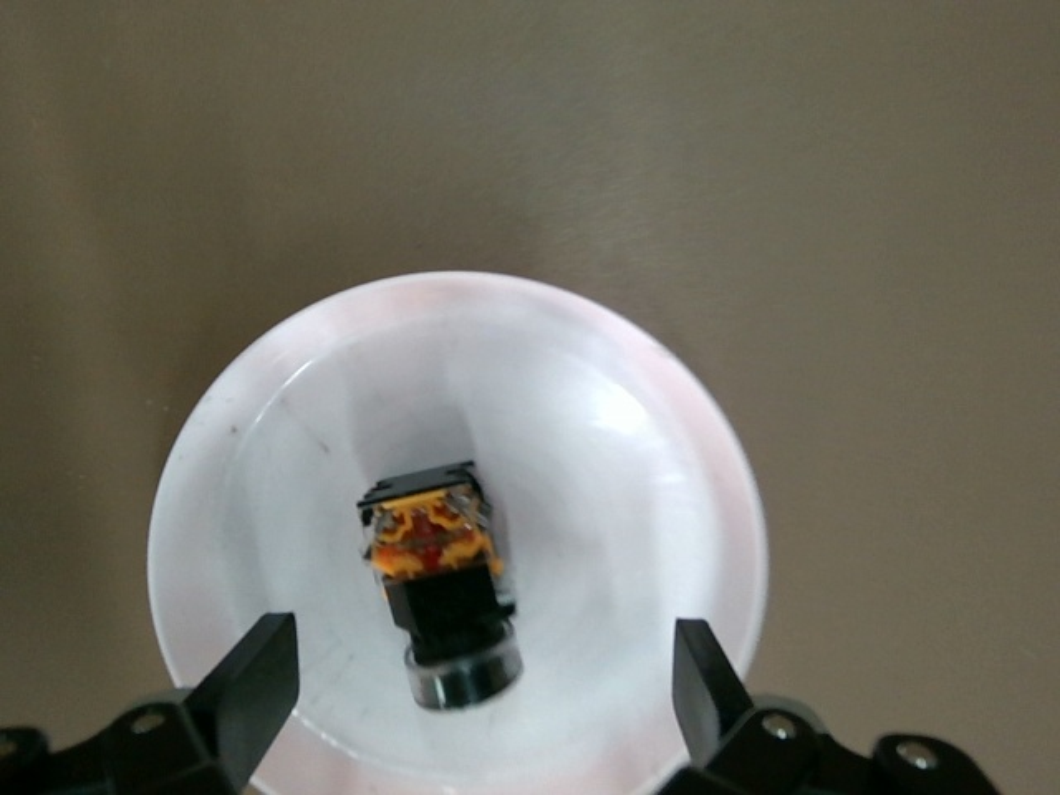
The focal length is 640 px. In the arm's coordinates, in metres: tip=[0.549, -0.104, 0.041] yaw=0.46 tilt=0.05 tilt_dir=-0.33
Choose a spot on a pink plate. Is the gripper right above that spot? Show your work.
Pink plate: at (663, 431)
Spot straight below the gripper: (493, 598)
Offset right in the image ≈ 0.053 m
Offset up in the image ≈ 0.043 m
Image right, in the arm's axes = (cos(yaw), sin(yaw)) = (cos(0.46), sin(0.46)) = (0.896, 0.444)
Image up, in the arm's axes = (-sin(yaw), cos(yaw)) = (-0.444, 0.896)
Move = offset right × image right + offset up × image up = 0.053 × (0.896, 0.444) + 0.043 × (-0.444, 0.896) = (0.028, 0.062) m
New position = tip + move = (0.549, -0.104) + (0.028, 0.062) = (0.577, -0.042) m
Length of the move = √(0.028² + 0.062²) = 0.068 m
Lined up (within 0.02 m)? 0.068 ≥ 0.02, so no
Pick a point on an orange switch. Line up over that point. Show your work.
Orange switch: at (434, 573)
Spot straight below the gripper: (493, 598)
Offset right in the image ≈ -0.017 m
Offset up in the image ≈ 0.008 m
Image right, in the arm's axes = (cos(yaw), sin(yaw)) = (cos(0.46), sin(0.46)) = (0.896, 0.444)
Image up, in the arm's axes = (-sin(yaw), cos(yaw)) = (-0.444, 0.896)
Move = offset right × image right + offset up × image up = -0.017 × (0.896, 0.444) + 0.008 × (-0.444, 0.896) = (-0.019, 0.000) m
New position = tip + move = (0.549, -0.104) + (-0.019, 0.000) = (0.530, -0.104) m
Length of the move = √((-0.019)² + 0.000²) = 0.019 m
Lined up already (within 0.02 m)? 0.019 < 0.02, so yes
